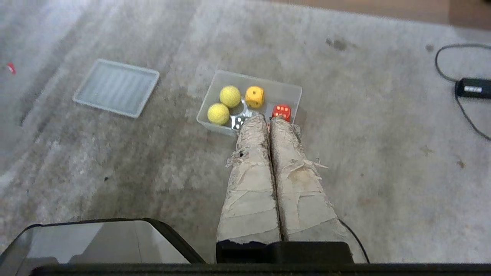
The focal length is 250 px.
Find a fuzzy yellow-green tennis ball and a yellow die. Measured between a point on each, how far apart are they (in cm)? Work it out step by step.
Fuzzy yellow-green tennis ball: pixel (229, 93), depth ~ 73.0 cm
Yellow die: pixel (254, 93), depth ~ 72.8 cm
Difference in the image plane ~ 7.6 cm
Depth difference = 73.0 - 72.8 = 0.2 cm
Distance = sqrt(difference in the image plane**2 + depth difference**2) = sqrt(7.6**2 + 0.2**2) = 7.6 cm
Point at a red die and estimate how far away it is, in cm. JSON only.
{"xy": [282, 110], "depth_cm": 69.9}
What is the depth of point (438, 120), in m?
0.70
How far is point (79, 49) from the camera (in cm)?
95.0
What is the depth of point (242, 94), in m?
0.77
